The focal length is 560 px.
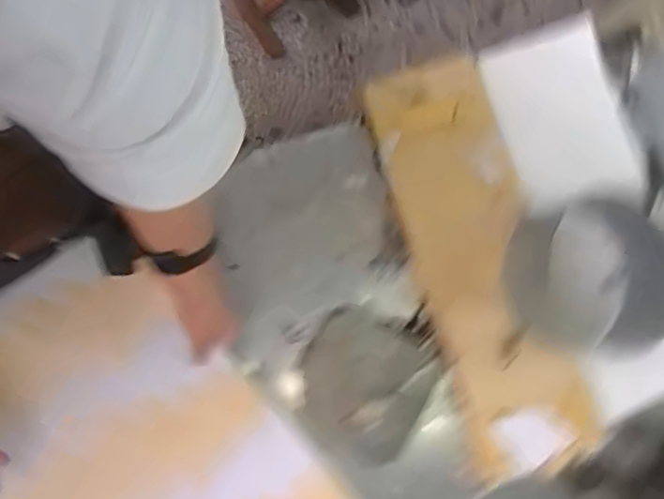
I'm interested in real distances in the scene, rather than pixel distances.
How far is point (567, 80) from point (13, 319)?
73.1 centimetres

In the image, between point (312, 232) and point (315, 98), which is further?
point (315, 98)

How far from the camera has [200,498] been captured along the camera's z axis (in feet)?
1.996

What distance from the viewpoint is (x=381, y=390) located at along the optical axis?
0.637 meters

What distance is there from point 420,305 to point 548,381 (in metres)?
0.168

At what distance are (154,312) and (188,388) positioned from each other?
9.3 centimetres

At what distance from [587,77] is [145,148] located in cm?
62.5

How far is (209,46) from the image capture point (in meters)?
0.301

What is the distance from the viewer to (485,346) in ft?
2.190

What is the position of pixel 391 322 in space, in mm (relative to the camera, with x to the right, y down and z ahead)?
(69, 84, 649)

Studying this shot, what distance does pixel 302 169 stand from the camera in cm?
67.3

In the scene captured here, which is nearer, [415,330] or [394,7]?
[415,330]

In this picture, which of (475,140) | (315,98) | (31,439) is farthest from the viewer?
(315,98)

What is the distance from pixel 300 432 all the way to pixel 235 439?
0.072m

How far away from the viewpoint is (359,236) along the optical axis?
667 millimetres

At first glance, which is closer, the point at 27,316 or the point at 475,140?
the point at 27,316

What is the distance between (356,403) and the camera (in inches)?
25.07

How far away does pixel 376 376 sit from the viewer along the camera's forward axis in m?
0.640

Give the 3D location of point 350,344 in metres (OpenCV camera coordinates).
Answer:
(0.021, 0.109, 0.645)

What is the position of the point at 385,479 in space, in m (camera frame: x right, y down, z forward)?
(0.060, 0.257, 0.626)

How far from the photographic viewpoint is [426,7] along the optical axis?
1.394 metres

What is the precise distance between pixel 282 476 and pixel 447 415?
199mm

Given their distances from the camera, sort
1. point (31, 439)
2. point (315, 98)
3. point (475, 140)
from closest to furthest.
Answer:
1. point (31, 439)
2. point (475, 140)
3. point (315, 98)
